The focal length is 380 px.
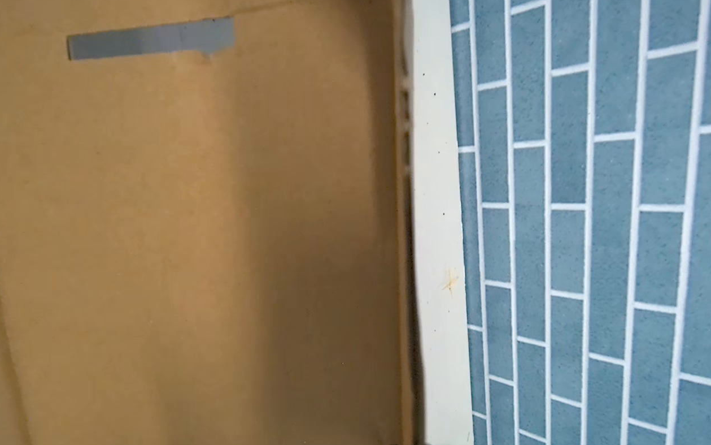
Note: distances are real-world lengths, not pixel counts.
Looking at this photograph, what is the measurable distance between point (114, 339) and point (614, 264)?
407 millimetres

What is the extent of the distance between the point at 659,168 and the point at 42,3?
1.363ft

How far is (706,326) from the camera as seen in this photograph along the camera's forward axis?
0.31 meters

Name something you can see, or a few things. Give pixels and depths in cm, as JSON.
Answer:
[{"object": "cardboard panel", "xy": [147, 244], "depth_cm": 14.1}]

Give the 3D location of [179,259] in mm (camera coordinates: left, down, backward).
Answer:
(57, 12, -136)

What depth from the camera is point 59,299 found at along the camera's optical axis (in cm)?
15.8

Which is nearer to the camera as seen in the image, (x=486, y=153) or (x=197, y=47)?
(x=197, y=47)

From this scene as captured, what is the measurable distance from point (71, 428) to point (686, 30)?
1.538ft

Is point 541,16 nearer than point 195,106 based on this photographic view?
No

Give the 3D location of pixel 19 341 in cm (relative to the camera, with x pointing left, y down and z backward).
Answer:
(12.6, 4.3, -16.1)

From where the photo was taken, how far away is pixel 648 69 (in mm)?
315

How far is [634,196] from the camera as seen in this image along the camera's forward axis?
33.6 cm

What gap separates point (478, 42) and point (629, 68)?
0.16 meters

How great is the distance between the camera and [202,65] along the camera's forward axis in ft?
0.41

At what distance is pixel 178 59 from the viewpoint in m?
0.13

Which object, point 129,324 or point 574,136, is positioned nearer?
point 129,324

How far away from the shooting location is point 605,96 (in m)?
0.34

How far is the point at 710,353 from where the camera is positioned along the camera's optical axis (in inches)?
12.21
